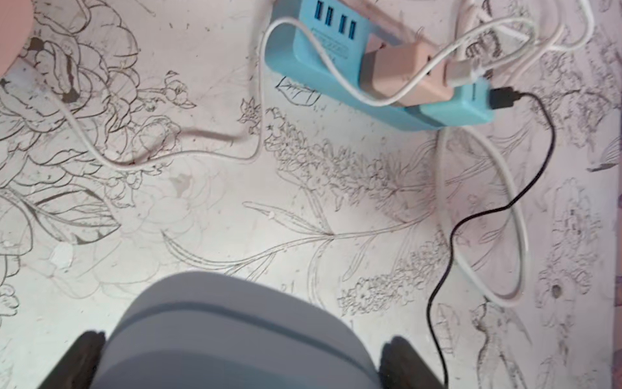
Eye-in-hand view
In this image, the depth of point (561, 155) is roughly 57.4 cm.
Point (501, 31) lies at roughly 47.3 cm from the camera.
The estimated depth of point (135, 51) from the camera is 22.4 cm.
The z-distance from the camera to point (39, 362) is 21.1 cm.
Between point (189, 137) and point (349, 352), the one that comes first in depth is point (349, 352).
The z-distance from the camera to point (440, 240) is 42.2 cm.
